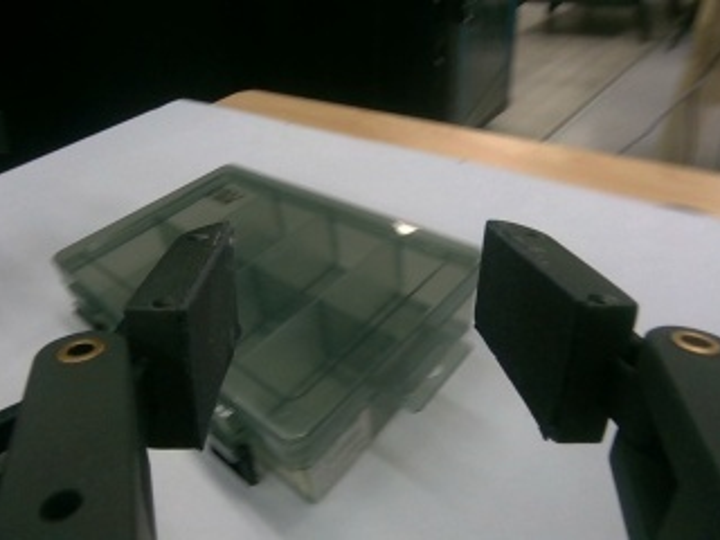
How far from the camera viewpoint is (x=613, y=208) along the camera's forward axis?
0.34m

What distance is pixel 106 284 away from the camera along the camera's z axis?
24.9cm

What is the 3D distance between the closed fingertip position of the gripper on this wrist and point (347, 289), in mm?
120

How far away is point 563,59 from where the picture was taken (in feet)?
8.91

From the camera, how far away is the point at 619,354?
78mm

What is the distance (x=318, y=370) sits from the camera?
0.19 meters

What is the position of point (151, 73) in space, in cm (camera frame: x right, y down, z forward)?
(-40.4, -38.2, 91.7)

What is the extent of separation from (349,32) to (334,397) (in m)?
1.30

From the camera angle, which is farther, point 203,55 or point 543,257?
point 203,55

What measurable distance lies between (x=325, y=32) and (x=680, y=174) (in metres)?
1.04

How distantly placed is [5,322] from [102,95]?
0.71 m

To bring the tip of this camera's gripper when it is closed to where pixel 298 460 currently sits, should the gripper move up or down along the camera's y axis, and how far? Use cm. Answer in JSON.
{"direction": "down", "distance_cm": 5.9}

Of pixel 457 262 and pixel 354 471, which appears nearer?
pixel 354 471

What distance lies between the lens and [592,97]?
225.0 cm

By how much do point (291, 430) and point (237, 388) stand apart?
0.03 metres

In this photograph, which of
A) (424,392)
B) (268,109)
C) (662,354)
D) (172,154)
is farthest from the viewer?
(268,109)

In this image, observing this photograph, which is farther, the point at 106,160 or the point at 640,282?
the point at 106,160

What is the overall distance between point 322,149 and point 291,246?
0.686 feet

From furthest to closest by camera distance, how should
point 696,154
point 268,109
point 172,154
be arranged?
point 696,154, point 268,109, point 172,154

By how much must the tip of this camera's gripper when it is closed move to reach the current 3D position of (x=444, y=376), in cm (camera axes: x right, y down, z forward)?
(3.3, 3.6, 8.5)

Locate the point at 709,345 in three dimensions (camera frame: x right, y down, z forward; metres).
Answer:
(0.049, 0.011, 0.073)

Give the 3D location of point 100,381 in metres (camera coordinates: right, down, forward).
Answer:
(-0.036, 0.015, 0.064)

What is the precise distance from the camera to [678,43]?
8.947ft

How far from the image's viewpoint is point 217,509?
194 millimetres

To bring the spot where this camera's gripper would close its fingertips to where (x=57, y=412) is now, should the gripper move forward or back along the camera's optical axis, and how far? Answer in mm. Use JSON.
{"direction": "back", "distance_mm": 55}

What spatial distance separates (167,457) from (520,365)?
0.18 metres

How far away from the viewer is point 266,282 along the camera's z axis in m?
0.25
